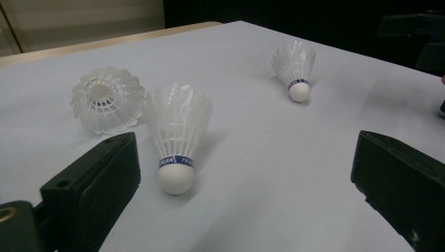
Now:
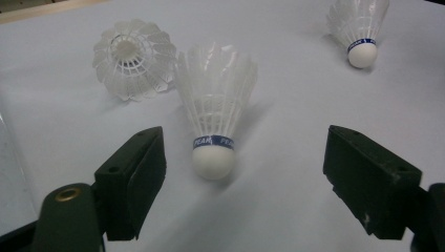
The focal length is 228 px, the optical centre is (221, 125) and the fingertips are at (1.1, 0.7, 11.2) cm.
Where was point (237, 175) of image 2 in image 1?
[197, 191]
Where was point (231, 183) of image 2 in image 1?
[192, 198]
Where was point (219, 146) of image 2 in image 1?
[180, 164]
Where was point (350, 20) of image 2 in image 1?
[287, 65]
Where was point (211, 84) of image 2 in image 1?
[173, 115]
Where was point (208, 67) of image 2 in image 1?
[170, 102]
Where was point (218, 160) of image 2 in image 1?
[180, 176]
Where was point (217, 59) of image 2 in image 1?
[178, 96]
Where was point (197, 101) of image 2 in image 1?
[162, 129]
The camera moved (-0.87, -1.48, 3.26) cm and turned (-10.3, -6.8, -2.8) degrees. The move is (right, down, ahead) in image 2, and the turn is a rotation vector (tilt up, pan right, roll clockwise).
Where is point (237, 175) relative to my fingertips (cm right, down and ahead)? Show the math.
Match in image 1: (197, 191)
Lens distortion: small
Corrected for the turn = (197, 191) rotated by (10.3, 6.8, 2.8) degrees = (222, 148)
Disparity in y = 148 - 175 = -27 px
Pixels from centre = 148 - 125 = 23 px
Depth = (focal length * move down - pixels from centre * move ahead) / disparity = (228 * (-1.48) - 23 * 3.26) / (-27) = (-337.44 - 74.98) / (-27) = -412.42 / (-27) = 15.3 cm
Right of the camera = (x - centre x) * depth / focal length = (237 - 221) * 15.3 / 228 = 1.1 cm
Down from the camera = (y - centre y) * depth / focal length = (175 - 125) * 15.3 / 228 = 3.4 cm
From the fingertips = (right, down, depth) - fingertips = (1.1, 3.4, 15.3) - (1.1, 0.7, 11.2) = (0.0, 2.7, 4.1) cm
Would closing now pinch that exact spot? no
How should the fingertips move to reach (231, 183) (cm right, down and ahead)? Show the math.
Match in image 1: (192, 198)
Lens distortion: small
Corrected for the turn = (192, 198) rotated by (10.3, 6.8, 2.8) degrees = (217, 154)
Disparity in y = 154 - 183 = -29 px
Pixels from centre = 154 - 125 = 29 px
Depth = (focal length * move down - pixels from centre * move ahead) / disparity = (228 * (-1.48) - 29 * 3.26) / (-29) = (-337.44 - 94.54) / (-29) = -431.98 / (-29) = 14.9 cm
Right of the camera = (x - centre x) * depth / focal length = (231 - 221) * 14.9 / 228 = 0.7 cm
Down from the camera = (y - centre y) * depth / focal length = (183 - 125) * 14.9 / 228 = 3.8 cm
From the fingertips = (right, down, depth) - fingertips = (0.7, 3.8, 14.9) - (1.1, 0.7, 11.2) = (-0.4, 3.1, 3.7) cm
Would closing now pinch that exact spot? no
